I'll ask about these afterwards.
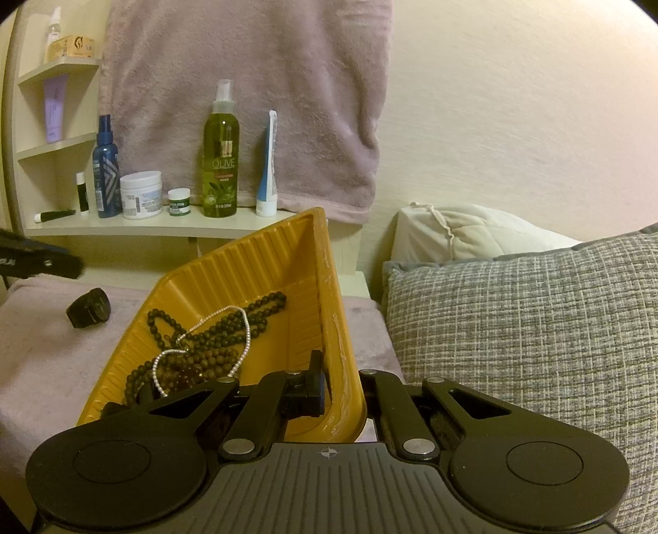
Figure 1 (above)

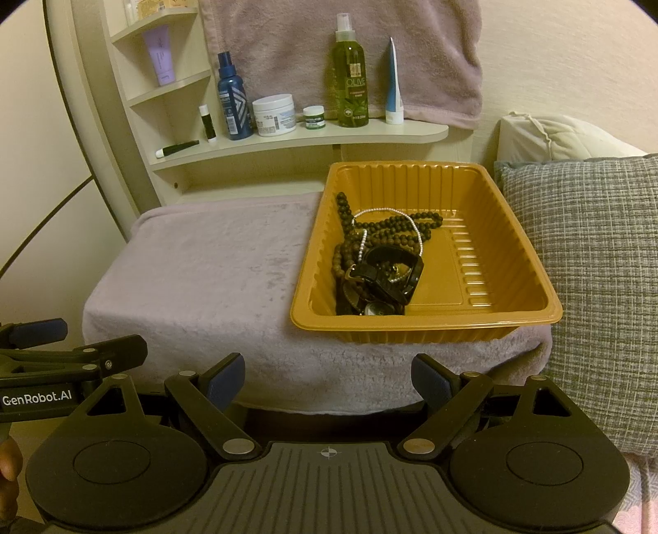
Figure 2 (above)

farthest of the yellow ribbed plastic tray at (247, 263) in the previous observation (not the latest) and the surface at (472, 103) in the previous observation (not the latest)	the surface at (472, 103) in the previous observation (not the latest)
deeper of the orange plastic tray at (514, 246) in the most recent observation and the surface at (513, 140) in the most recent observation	the surface at (513, 140) in the most recent observation
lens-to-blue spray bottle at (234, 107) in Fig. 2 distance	0.391 metres
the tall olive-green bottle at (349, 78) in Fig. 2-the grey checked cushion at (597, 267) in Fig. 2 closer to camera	the grey checked cushion
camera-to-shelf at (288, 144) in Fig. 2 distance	0.404 metres
